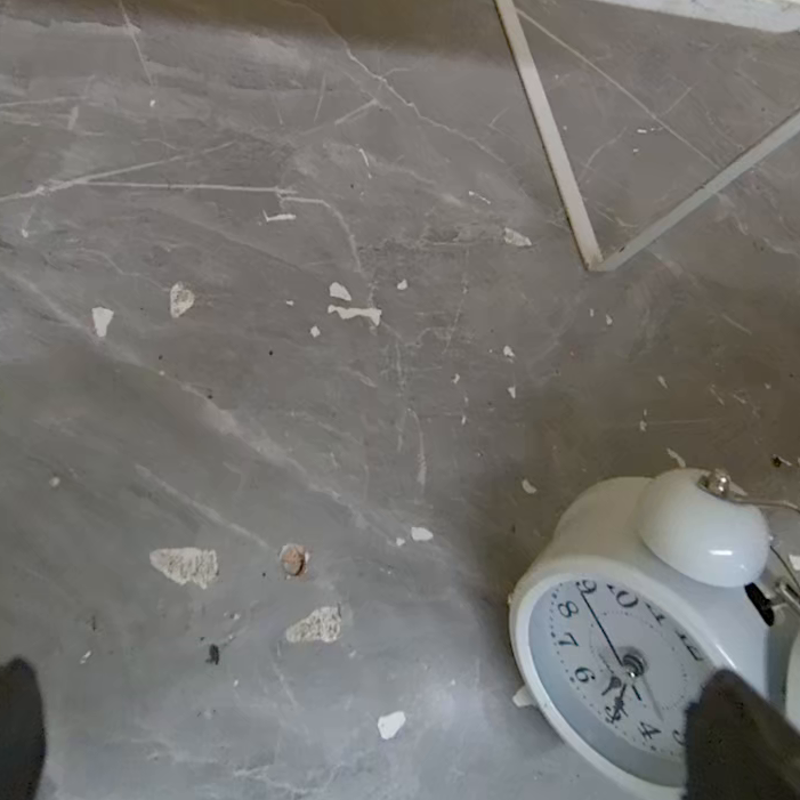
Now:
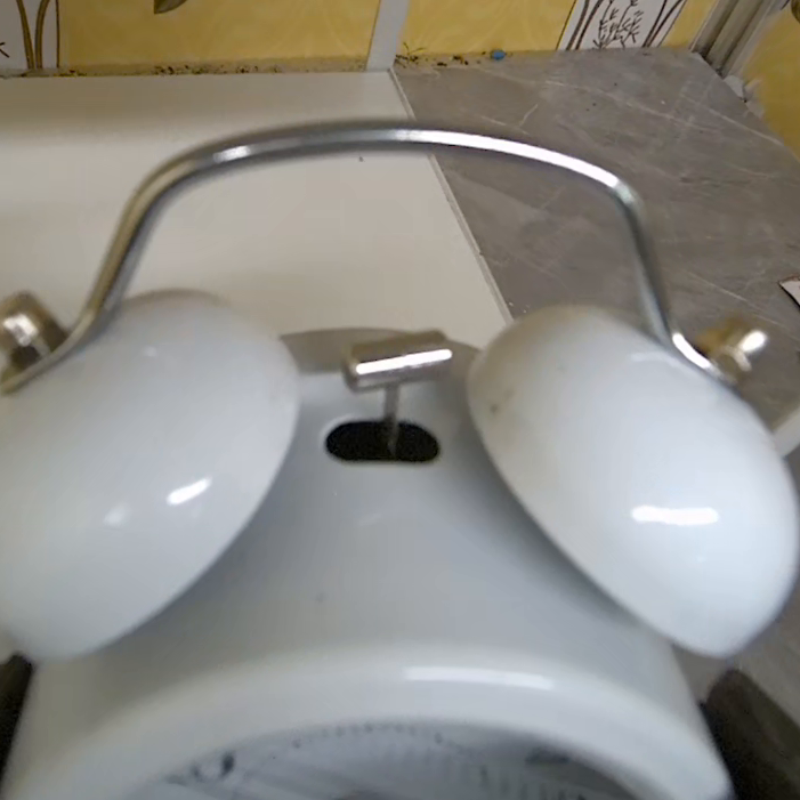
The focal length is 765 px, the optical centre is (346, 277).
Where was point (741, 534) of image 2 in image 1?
moved
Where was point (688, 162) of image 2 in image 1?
out of view
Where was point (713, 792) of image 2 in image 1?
moved
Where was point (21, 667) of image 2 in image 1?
on the gripper
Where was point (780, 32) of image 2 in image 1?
out of view
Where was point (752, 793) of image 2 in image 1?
on the gripper
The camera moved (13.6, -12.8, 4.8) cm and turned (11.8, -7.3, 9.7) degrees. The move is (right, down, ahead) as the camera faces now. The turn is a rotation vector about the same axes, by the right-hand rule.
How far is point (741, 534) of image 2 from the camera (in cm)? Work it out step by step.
Same point in image 1: it moved, so can't triangulate
Estimated depth ≈ 6.9 cm
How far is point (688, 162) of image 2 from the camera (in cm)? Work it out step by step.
Same point in image 1: out of view, so can't triangulate
Estimated depth ≈ 59.6 cm
